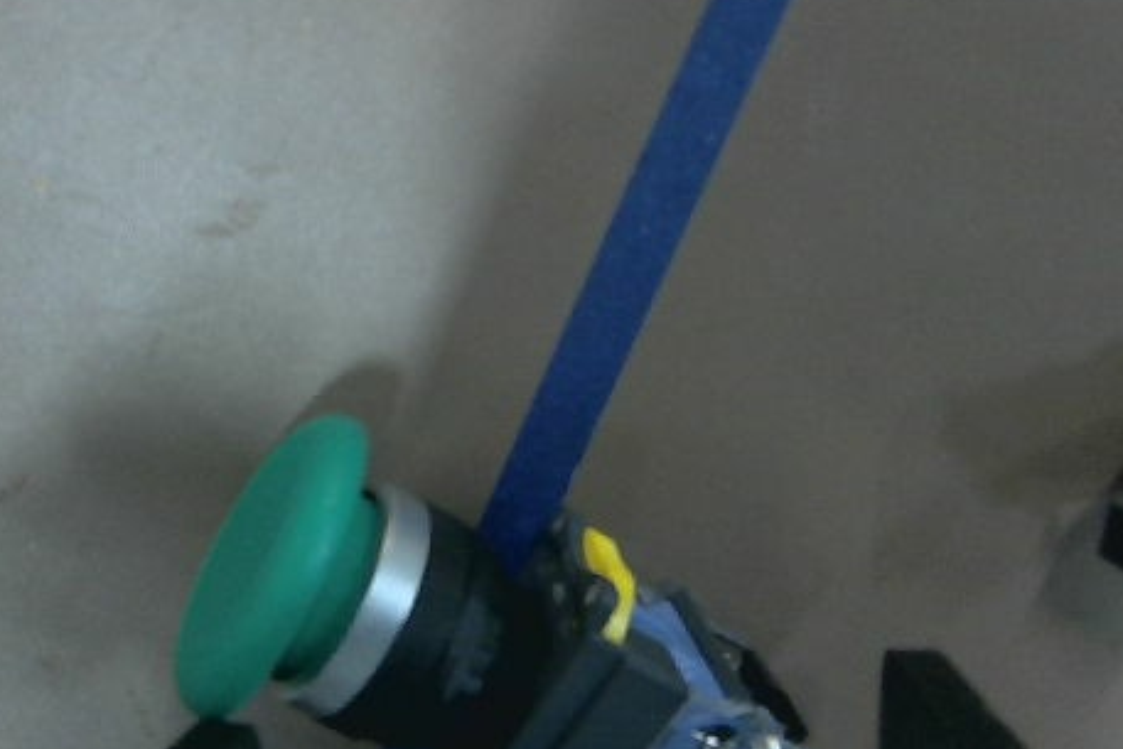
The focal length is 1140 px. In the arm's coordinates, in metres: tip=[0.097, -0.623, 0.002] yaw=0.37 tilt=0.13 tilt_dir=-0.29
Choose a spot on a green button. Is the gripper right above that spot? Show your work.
Green button: pixel (288, 570)
Where the gripper would land: (549, 690)
Gap right in the picture ≈ -0.034 m
Gap up in the picture ≈ 0.032 m
Picture right, in the arm's axes = (cos(yaw), sin(yaw)) = (cos(0.37), sin(0.37)) = (0.932, 0.362)
Picture up, in the arm's axes = (-sin(yaw), cos(yaw)) = (-0.362, 0.932)
Move = gap right × picture right + gap up × picture up = -0.034 × (0.932, 0.362) + 0.032 × (-0.362, 0.932) = (-0.043, 0.018) m
New position = tip + move = (0.097, -0.623) + (-0.043, 0.018) = (0.054, -0.605) m
Length of the move = √((-0.043)² + 0.018²) = 0.047 m
Lined up (within 0.02 m)? 0.047 ≥ 0.02, so no
